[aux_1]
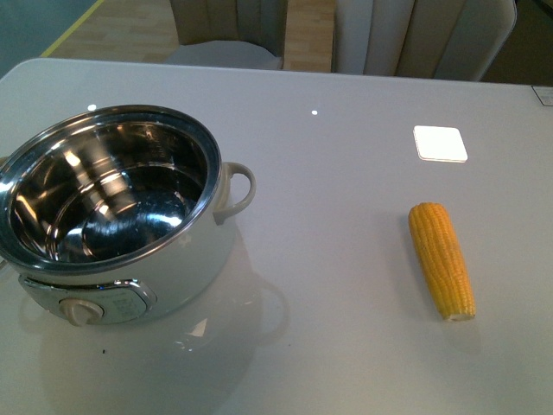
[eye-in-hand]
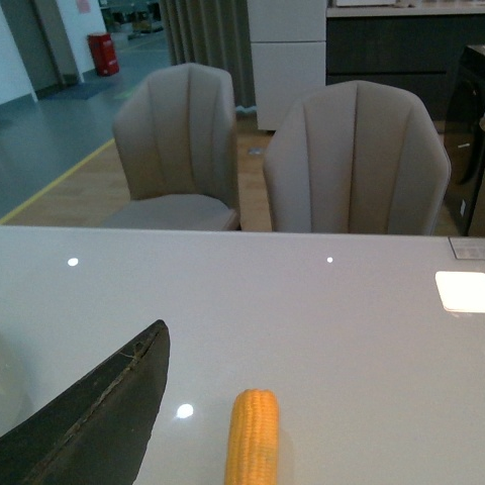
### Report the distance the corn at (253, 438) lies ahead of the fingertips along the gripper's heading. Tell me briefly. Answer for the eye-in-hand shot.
The corn at (253, 438) is 16.5 cm ahead.

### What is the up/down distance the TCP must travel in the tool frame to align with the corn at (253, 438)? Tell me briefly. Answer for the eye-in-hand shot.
Estimate: 28.2 cm down.

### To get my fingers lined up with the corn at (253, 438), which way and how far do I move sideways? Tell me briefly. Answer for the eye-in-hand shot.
It comes to 5.5 cm to the left.

